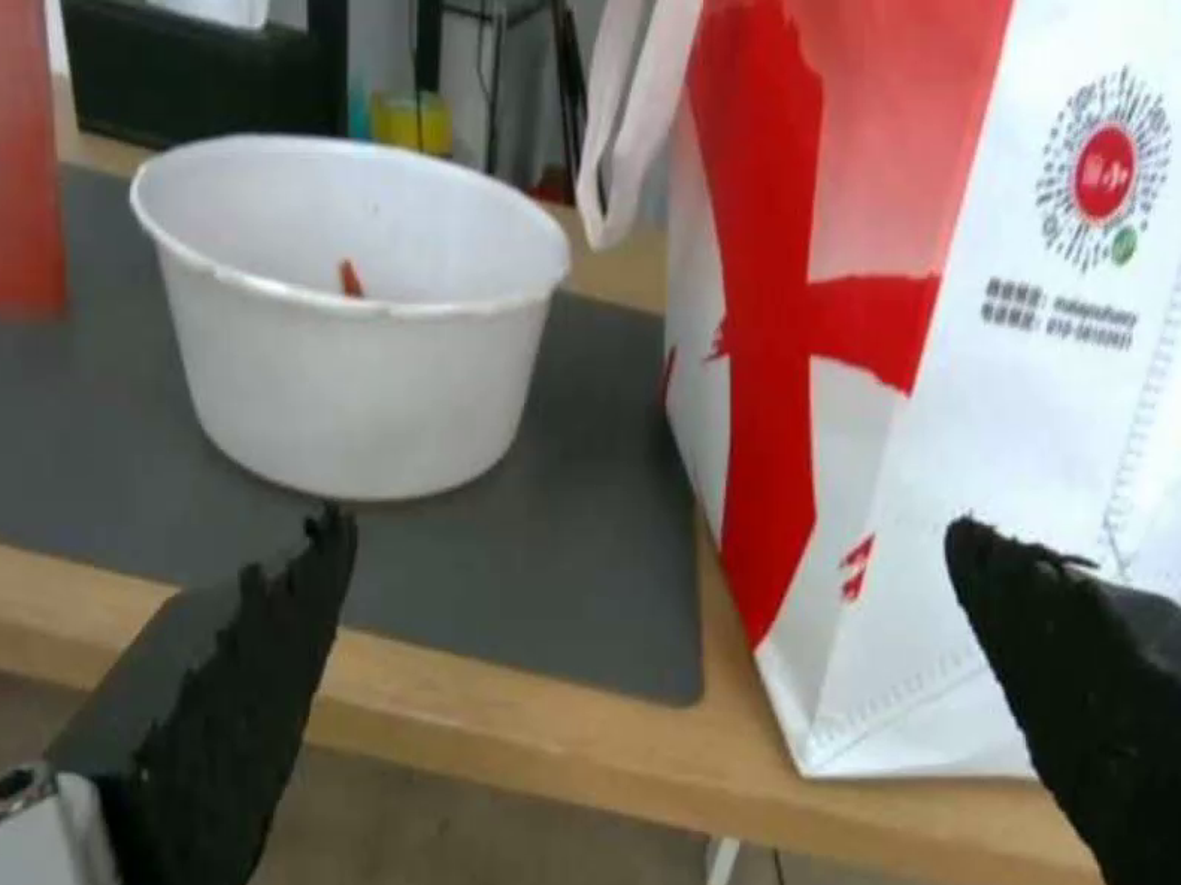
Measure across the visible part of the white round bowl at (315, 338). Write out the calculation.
Real span: about 22.1 cm
Endpoints: (272, 482), (374, 145)
Apparent span = sqrt((374 - 272)^2 + (482 - 145)^2) = 352 px
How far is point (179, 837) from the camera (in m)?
0.074
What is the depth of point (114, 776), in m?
0.067
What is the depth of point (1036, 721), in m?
0.104
